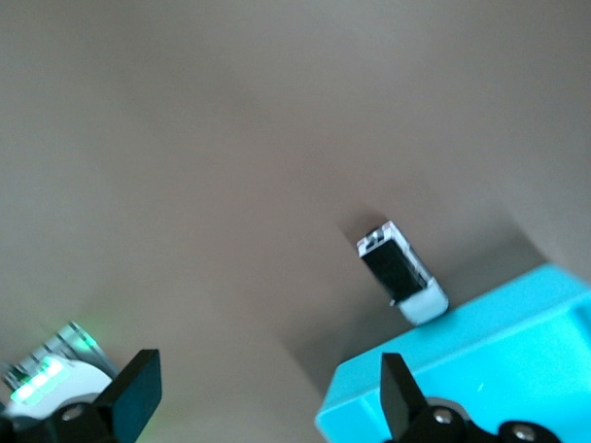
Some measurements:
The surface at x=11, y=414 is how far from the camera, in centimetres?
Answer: The distance from the camera to the surface at x=11, y=414 is 49.9 centimetres.
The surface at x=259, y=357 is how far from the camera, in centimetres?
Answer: The distance from the camera to the surface at x=259, y=357 is 45.7 centimetres.
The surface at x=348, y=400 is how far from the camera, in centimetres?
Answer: The distance from the camera to the surface at x=348, y=400 is 35.4 centimetres.
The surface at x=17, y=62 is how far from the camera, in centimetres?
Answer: The distance from the camera to the surface at x=17, y=62 is 43.1 centimetres.
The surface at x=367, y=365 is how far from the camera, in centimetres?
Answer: The distance from the camera to the surface at x=367, y=365 is 39.8 centimetres.
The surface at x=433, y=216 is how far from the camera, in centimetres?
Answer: The distance from the camera to the surface at x=433, y=216 is 36.9 centimetres.
